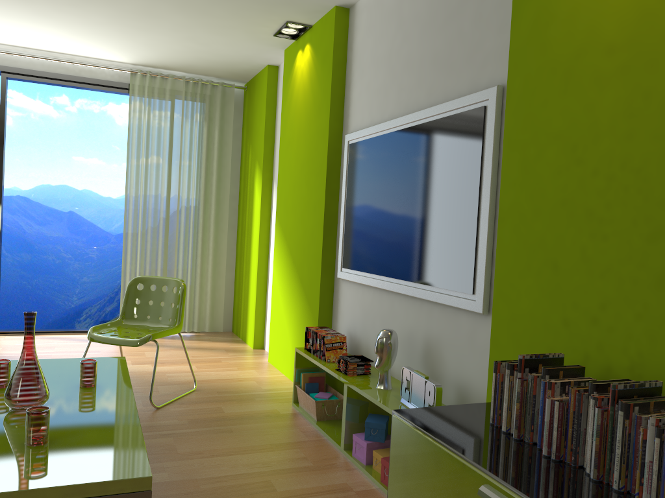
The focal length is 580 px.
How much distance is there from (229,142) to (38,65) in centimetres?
187

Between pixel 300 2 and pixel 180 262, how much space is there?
3.00m

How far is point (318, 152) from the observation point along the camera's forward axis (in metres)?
3.99

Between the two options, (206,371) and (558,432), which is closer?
(558,432)

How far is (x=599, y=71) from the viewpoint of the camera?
1772 mm

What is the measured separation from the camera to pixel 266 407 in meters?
3.66

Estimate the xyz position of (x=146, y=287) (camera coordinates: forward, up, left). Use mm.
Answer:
(4025, -270, 1300)

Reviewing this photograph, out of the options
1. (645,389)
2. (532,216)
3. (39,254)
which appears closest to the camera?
(645,389)

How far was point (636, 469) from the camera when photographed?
1.32 meters

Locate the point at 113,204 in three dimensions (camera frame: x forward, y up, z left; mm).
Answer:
(11419, 882, 4346)

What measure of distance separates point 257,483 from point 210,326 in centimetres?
351

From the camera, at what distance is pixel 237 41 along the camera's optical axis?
4.66 m

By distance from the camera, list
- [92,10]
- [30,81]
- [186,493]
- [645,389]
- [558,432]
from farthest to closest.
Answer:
[30,81] > [92,10] > [186,493] > [558,432] > [645,389]

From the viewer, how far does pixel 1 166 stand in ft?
17.4

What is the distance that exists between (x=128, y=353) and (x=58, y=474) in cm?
326

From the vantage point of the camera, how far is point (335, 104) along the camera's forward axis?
3.84 metres

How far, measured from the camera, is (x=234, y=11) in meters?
4.02

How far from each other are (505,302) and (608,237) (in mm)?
510

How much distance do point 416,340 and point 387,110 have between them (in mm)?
1317

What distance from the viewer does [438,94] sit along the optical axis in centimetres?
280

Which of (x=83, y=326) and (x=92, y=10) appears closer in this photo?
(x=92, y=10)

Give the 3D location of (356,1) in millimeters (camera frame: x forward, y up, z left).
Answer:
(3722, 1601, -153)

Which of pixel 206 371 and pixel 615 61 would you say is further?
pixel 206 371
